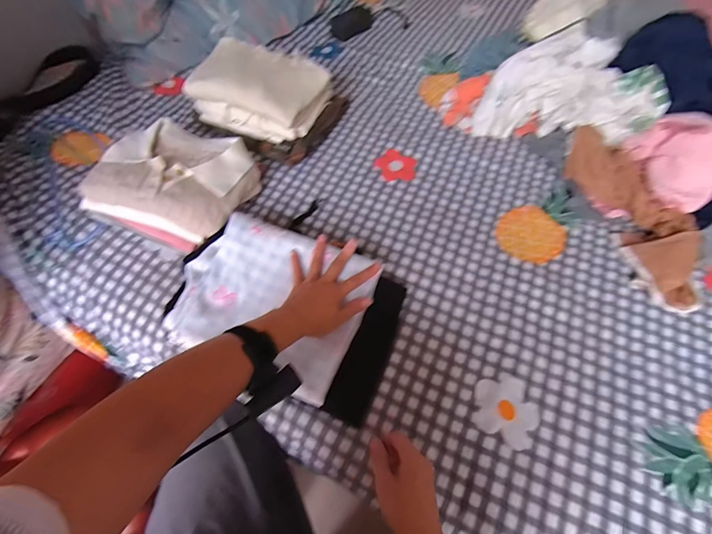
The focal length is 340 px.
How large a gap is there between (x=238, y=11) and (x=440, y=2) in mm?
632

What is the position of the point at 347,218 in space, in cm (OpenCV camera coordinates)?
(-1.5, -9.4, 65.8)

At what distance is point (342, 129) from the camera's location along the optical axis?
0.789 m

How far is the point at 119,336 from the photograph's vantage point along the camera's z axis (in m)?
0.560

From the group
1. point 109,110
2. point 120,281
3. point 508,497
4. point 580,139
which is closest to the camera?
point 508,497

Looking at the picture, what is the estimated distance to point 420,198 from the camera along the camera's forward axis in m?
0.677

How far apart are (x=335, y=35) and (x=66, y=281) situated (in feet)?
3.071

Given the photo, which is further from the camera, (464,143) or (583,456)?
(464,143)

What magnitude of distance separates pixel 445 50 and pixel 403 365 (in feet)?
2.879

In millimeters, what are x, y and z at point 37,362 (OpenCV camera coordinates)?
(-563, 168, 603)

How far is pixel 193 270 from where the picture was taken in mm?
541

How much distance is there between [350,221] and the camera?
2.148ft

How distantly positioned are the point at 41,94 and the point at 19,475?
99.8cm

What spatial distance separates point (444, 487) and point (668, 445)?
1.005ft

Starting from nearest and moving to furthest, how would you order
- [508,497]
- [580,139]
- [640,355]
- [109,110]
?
[508,497], [640,355], [580,139], [109,110]

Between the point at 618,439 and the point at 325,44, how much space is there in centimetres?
111.3

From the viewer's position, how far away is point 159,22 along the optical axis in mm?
852

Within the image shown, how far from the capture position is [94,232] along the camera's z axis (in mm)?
618

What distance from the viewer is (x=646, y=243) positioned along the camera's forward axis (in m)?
0.595

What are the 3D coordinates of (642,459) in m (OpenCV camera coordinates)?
(0.375, 0.252, 0.446)

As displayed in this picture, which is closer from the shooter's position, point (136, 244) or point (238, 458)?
point (238, 458)

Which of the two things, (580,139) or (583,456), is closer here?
(583,456)

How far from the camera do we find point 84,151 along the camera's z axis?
0.744m
